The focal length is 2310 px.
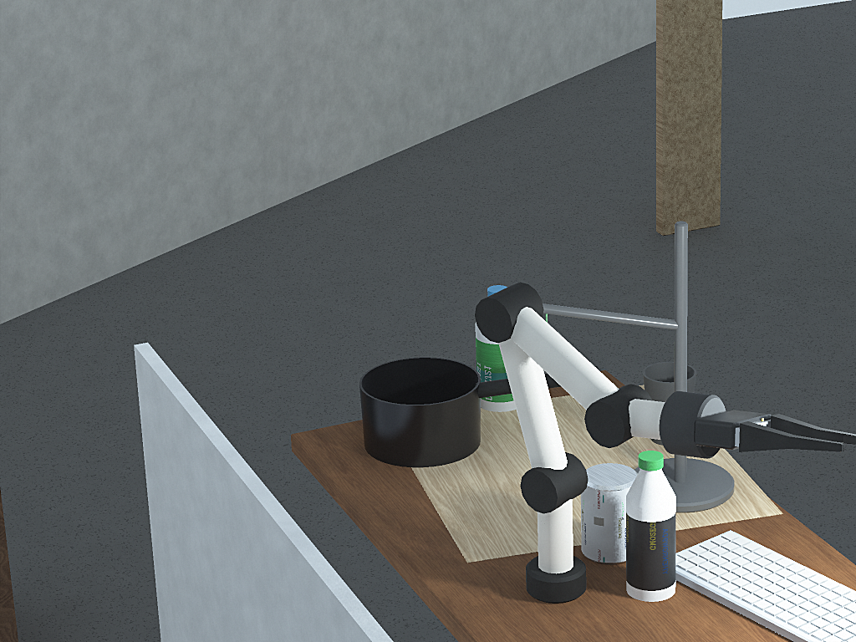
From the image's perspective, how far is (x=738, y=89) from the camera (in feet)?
24.427

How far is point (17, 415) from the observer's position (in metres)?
5.260

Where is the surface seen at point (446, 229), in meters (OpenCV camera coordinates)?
(0.051, -0.250, 6.316)

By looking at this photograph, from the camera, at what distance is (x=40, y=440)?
5133 millimetres

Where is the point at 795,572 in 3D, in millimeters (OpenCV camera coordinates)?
(452, 309, 2842)

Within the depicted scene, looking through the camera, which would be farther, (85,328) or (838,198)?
(838,198)

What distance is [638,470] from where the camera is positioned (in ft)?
10.268

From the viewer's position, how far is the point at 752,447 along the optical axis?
2511 millimetres

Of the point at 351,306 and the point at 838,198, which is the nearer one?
the point at 351,306

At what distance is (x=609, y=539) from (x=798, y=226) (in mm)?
3464

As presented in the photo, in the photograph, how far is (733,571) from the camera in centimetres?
285.0

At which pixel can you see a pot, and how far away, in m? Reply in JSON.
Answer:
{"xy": [429, 423], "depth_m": 3.169}

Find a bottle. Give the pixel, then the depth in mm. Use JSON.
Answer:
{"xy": [650, 532], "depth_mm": 2786}

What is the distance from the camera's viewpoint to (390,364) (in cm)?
330.3

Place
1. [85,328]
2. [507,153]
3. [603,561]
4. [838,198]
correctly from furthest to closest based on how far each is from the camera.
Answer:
[507,153] → [838,198] → [85,328] → [603,561]

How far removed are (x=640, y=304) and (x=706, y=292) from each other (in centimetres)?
18.3

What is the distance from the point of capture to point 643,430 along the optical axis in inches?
103.13

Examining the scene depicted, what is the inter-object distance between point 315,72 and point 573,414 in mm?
3389

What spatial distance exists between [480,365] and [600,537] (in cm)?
51.5
